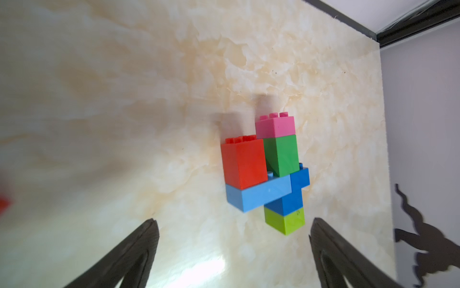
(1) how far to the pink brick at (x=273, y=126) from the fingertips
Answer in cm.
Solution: The pink brick at (x=273, y=126) is 10.9 cm away.
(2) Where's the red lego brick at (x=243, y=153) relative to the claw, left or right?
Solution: That's right.
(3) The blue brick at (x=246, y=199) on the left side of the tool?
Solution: No
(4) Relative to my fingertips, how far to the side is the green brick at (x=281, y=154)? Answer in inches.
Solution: Roughly 2.2 in to the right.
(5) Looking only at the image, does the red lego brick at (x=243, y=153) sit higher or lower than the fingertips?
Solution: The red lego brick at (x=243, y=153) is higher in the image.
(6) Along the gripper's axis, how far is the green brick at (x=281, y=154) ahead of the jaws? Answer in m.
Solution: 0.088 m in the pointing direction.
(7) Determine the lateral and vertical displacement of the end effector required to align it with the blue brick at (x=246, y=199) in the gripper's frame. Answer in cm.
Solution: Shift 1.4 cm to the right and 2.9 cm down.
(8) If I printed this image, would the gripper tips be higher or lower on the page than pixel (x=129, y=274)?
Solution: The gripper tips are higher in the image.
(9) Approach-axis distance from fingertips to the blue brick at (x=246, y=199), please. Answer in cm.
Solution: Around 4.8 cm to go.
